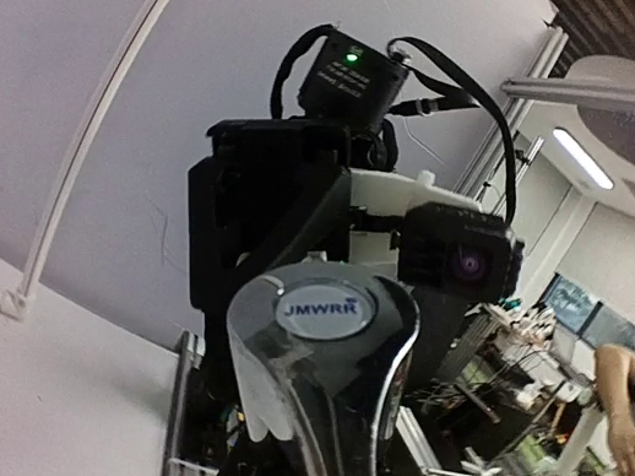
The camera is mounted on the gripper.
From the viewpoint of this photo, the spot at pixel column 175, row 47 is 57.6 cm away.
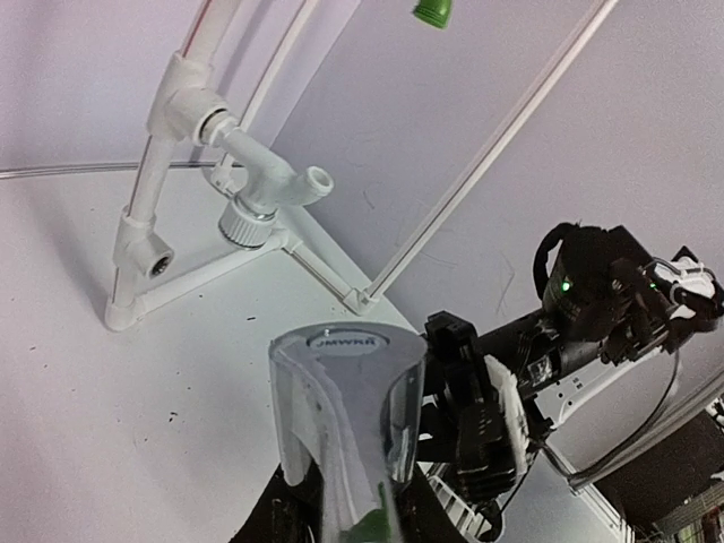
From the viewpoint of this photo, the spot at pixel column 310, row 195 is 23.3 cm away.
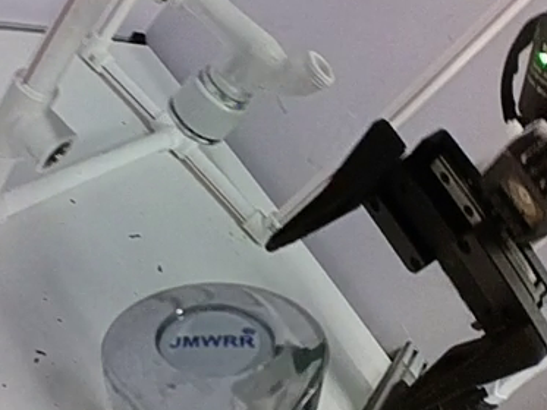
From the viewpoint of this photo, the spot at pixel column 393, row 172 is 25.3 cm away.
